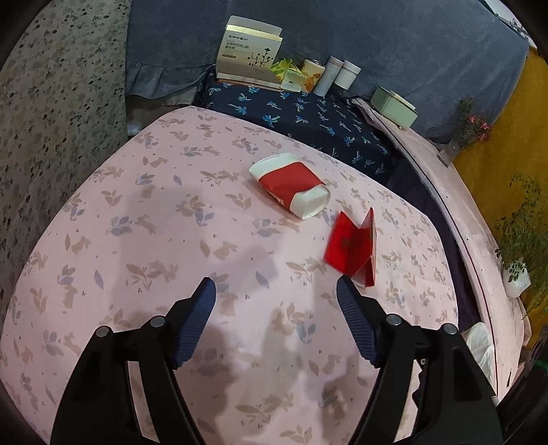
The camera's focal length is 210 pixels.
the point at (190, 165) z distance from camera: 269 millimeters
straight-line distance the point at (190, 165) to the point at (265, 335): 232 millimeters
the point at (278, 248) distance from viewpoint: 234 millimeters
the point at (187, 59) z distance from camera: 517 millimeters
